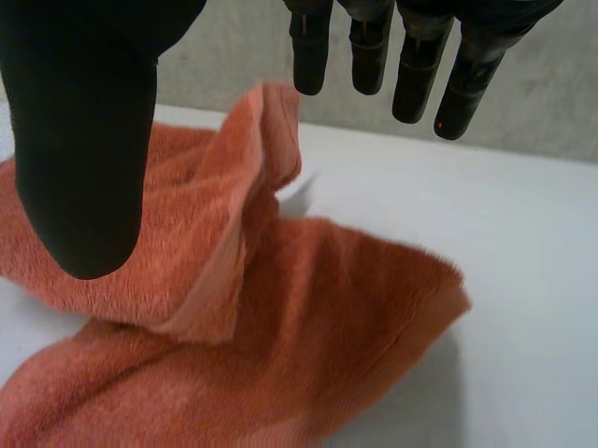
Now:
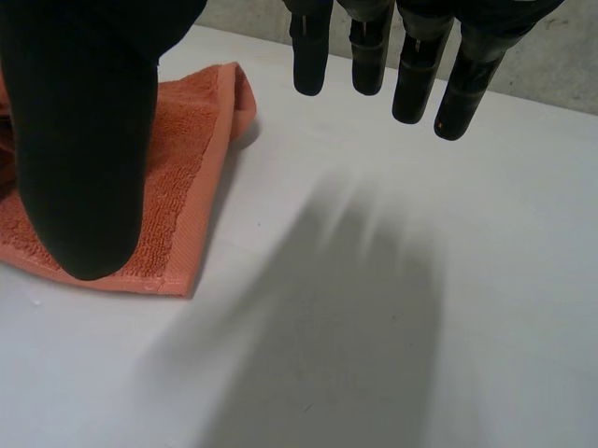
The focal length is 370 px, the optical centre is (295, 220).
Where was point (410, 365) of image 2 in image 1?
out of view
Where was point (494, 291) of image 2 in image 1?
[524, 388]
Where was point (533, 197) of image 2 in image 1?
[545, 269]
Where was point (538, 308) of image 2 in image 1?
[573, 405]
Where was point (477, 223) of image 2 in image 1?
[495, 307]
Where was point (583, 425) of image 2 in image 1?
out of view
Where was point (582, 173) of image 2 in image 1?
[589, 234]
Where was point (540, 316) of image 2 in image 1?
[577, 416]
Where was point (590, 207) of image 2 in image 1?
out of view
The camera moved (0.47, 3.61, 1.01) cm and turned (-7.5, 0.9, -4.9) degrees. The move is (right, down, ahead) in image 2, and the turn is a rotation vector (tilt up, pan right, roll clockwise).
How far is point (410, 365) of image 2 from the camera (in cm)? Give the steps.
Match in image 1: out of view, so can't triangulate
Depth by eye ≈ 16.0 cm
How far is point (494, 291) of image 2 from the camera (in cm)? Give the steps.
Match in image 1: (524, 388)
Lens distortion: small
Corrected for the turn = (524, 388) rotated by (7.5, -0.9, 4.9) degrees = (492, 349)
Parallax in y = 349 - 291 = 58 px
Pixels from centre = 349 - 220 = 129 px
Depth = (focal length * move down - pixels from centre * move ahead) / parallax = (370 * 3.61 - 129 * 1.01) / 58 = (1335.7 - 130.29) / 58 = 1205.41 / 58 = 20.8 cm
